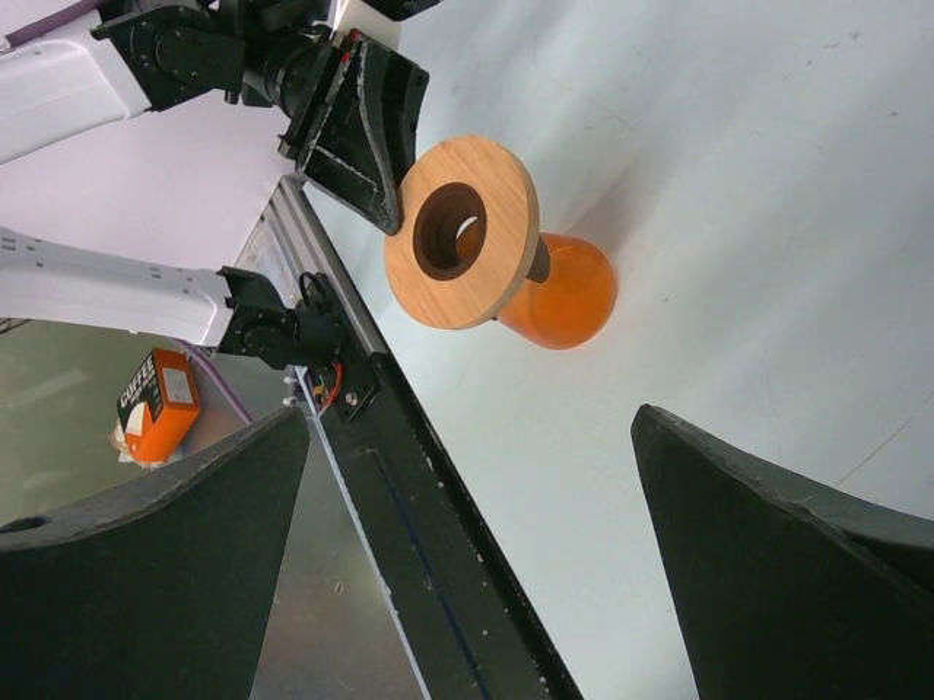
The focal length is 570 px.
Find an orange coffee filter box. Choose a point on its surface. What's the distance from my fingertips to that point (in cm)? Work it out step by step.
Where the fingertips would meet: at (468, 418), depth ≈ 14.9 cm
Orange coffee filter box: at (161, 407), depth ≈ 87.4 cm
Forward = object depth - fingertip depth = 87.4 - 14.9 = 72.5 cm
Right of the fingertips ≈ -48.0 cm
Down from the fingertips ≈ 6.7 cm
Straight-line distance = sqrt(forward^2 + right^2 + down^2) = sqrt(72.5^2 + (-48.0)^2 + 6.7^2) = 87.2 cm
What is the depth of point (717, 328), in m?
0.38
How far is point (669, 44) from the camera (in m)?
0.43
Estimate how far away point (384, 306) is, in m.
0.63
